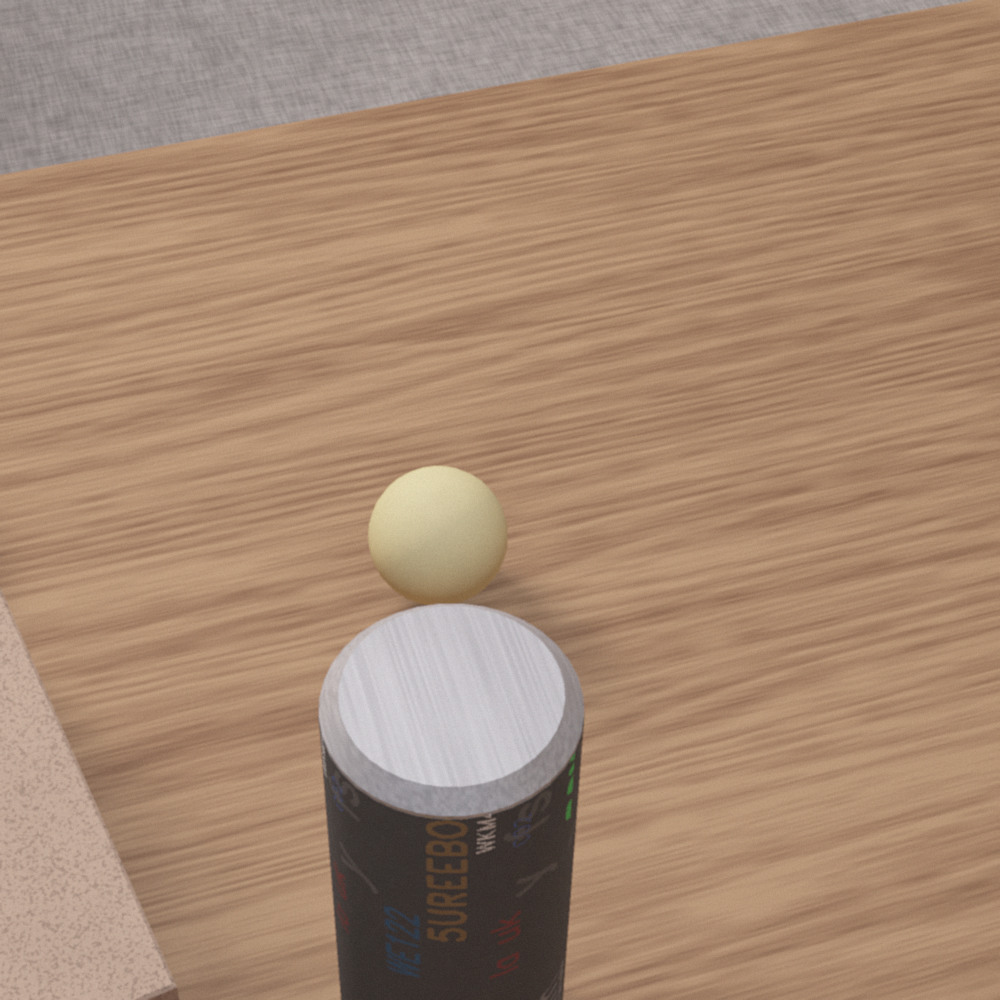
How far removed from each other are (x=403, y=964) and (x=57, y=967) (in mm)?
74

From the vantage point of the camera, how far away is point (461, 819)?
40.0 cm

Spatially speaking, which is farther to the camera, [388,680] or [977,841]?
[977,841]

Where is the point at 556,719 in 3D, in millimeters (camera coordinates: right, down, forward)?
(11, 43, 410)

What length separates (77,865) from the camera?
1.517 ft

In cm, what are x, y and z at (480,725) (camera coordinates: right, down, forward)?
(-0.4, 4.4, 40.9)

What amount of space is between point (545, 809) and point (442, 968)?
0.052 metres

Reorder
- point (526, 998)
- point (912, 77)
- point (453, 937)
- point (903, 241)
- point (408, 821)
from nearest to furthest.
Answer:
point (408, 821) < point (453, 937) < point (526, 998) < point (903, 241) < point (912, 77)

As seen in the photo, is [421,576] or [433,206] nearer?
[421,576]

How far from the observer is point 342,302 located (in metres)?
0.692

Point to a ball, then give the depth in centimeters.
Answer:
(438, 535), 57.6 centimeters

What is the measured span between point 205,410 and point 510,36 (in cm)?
160.9

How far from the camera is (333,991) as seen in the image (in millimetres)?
519

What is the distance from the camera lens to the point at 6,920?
453 mm

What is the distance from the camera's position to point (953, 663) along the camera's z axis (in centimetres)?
59.3

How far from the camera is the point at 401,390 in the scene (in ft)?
2.179

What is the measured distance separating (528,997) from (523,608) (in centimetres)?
16.2

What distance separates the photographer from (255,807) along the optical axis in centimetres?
55.6
